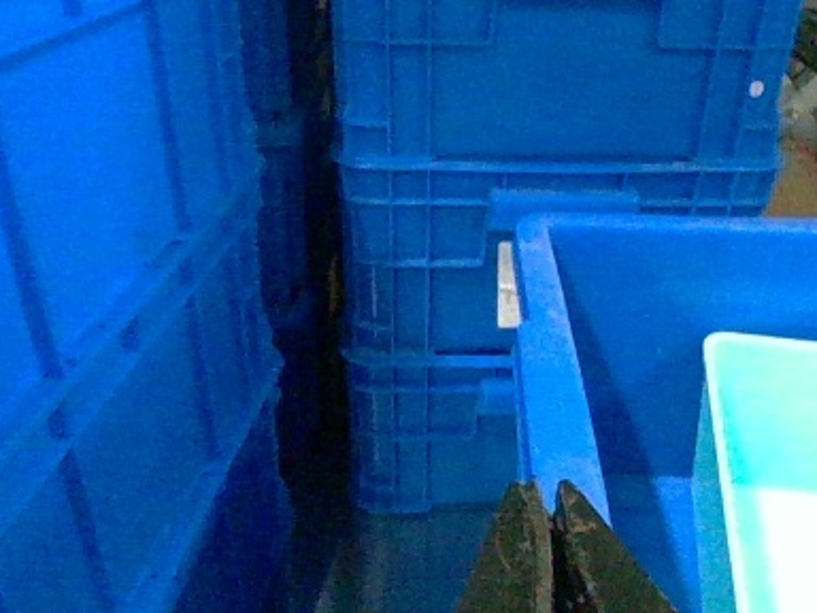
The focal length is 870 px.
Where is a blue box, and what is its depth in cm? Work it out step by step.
Position in the image: (626, 37)
Edge pixels: (332, 12), (792, 43)
Apparent size = √((792 - 332)² + (43 - 12)²) = 461 px
Actual size ≈ 29.9 cm
Distance from the camera = focal length · actual size / apparent size = 870 · 29.9 / 461 = 56.4 cm
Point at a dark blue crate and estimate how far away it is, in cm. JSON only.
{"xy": [432, 420], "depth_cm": 69.5}
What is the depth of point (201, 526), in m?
0.50
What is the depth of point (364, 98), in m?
0.56
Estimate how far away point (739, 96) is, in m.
0.58
